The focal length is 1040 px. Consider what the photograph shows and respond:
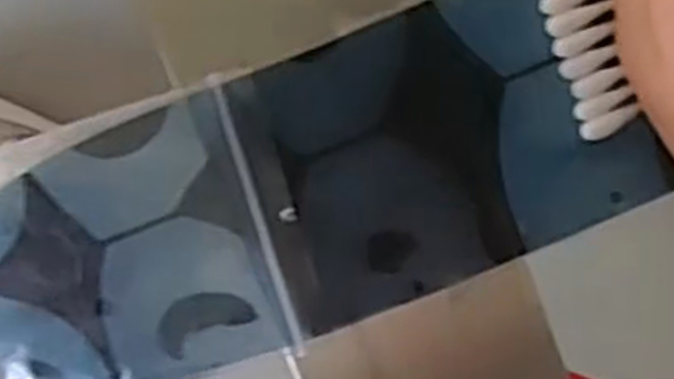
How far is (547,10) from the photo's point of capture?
0.23 m

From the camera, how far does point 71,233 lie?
242mm

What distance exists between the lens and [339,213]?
0.24 meters

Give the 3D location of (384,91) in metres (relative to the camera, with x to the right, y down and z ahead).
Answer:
(0.011, -0.022, 0.237)

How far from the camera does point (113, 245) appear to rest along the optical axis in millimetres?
242

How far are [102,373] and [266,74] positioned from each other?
7.8 cm

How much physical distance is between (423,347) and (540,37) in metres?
0.08

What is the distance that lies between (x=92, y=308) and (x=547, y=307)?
0.343 ft

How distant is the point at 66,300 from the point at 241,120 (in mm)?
57

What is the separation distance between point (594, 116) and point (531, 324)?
0.169ft

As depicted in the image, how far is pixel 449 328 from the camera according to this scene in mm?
245

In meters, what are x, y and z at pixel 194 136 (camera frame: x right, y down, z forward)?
(-0.031, -0.012, 0.236)

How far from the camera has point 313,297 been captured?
0.24 meters

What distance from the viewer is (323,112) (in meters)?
0.24

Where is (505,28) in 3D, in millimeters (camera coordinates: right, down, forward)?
(38, -36, 232)

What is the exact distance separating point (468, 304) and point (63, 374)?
0.307 feet

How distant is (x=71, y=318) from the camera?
0.24 m

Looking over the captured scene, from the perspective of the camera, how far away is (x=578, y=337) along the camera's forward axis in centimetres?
24.7
